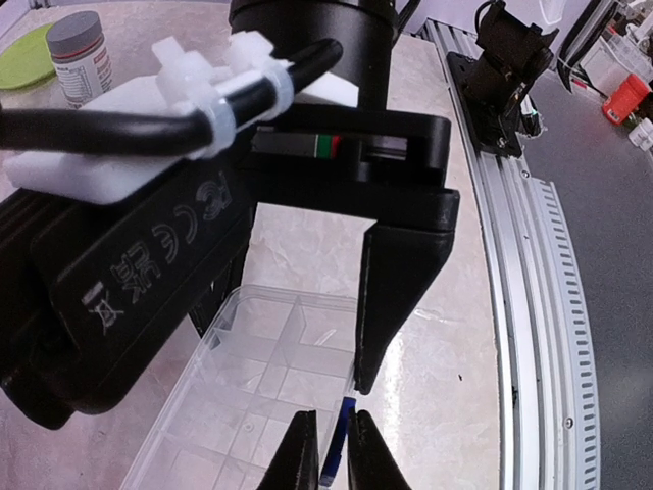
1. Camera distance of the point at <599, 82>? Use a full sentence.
The point at <599, 82> appears at a camera distance of 56.5cm.
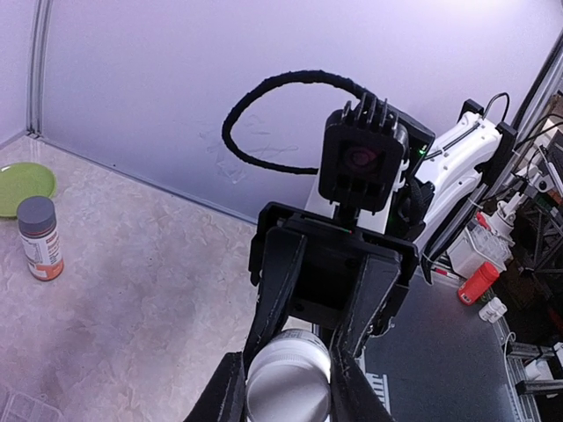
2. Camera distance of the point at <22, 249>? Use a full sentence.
The point at <22, 249> appears at a camera distance of 34.2cm.
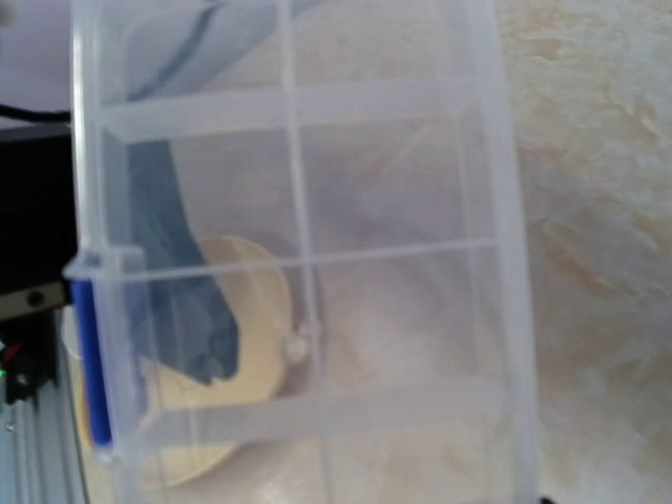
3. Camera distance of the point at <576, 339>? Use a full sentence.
The point at <576, 339> appears at a camera distance of 27.8cm.
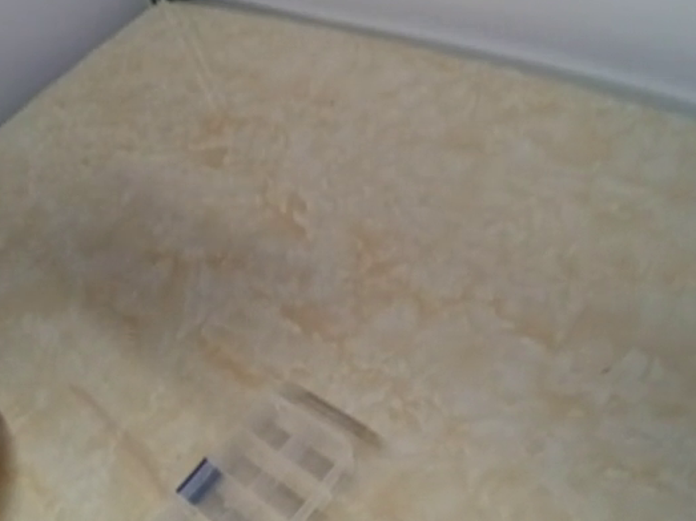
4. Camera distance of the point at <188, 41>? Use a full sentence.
The point at <188, 41> appears at a camera distance of 72.5cm.
